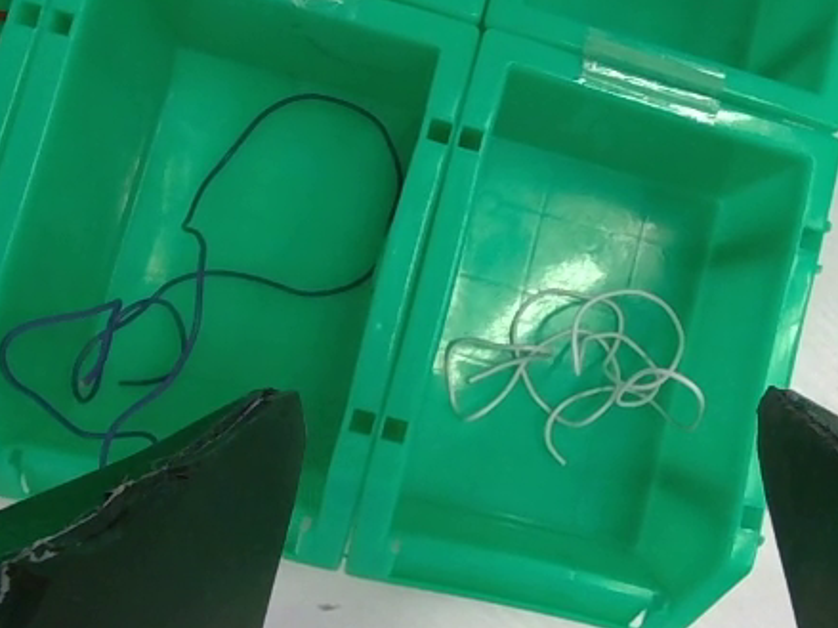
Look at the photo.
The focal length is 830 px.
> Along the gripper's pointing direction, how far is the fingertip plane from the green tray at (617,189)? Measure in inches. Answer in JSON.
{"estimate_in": 6.6}
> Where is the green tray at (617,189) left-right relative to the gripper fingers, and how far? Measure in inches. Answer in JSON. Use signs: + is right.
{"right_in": 1.3}
